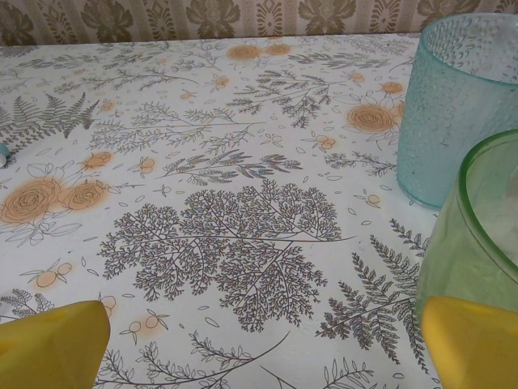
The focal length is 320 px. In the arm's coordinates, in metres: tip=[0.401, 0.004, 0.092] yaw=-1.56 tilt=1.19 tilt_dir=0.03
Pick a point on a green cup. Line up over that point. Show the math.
Green cup: pixel (477, 235)
Spot straight below the gripper: (274, 379)
Offset right in the picture ≈ 0.064 m
Offset up in the picture ≈ 0.016 m
Picture right, in the arm's axes = (cos(yaw), sin(yaw)) = (cos(-1.56), sin(-1.56)) = (0.011, -1.000)
Picture up, in the arm's axes = (-sin(yaw), cos(yaw)) = (1.000, 0.011)
Move = offset right × picture right + offset up × picture up = 0.064 × (0.011, -1.000) + 0.016 × (1.000, 0.011) = (0.017, -0.064) m
New position = tip + move = (0.401, 0.004) + (0.017, -0.064) = (0.418, -0.060) m
Length of the move = √(0.017² + (-0.064)²) = 0.066 m
Lined up to begin with (within 0.02 m)? 0.066 ≥ 0.02, so no
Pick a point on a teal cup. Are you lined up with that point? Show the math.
Teal cup: pixel (461, 105)
Spot straight below the gripper: (274, 379)
Offset right in the picture ≈ 0.096 m
Offset up in the picture ≈ 0.095 m
Picture right, in the arm's axes = (cos(yaw), sin(yaw)) = (cos(-1.56), sin(-1.56)) = (0.011, -1.000)
Picture up, in the arm's axes = (-sin(yaw), cos(yaw)) = (1.000, 0.011)
Move = offset right × picture right + offset up × picture up = 0.096 × (0.011, -1.000) + 0.095 × (1.000, 0.011) = (0.096, -0.095) m
New position = tip + move = (0.401, 0.004) + (0.096, -0.095) = (0.497, -0.091) m
Length of the move = √(0.096² + (-0.095)²) = 0.135 m
Lined up (within 0.02 m)? 0.135 ≥ 0.02, so no
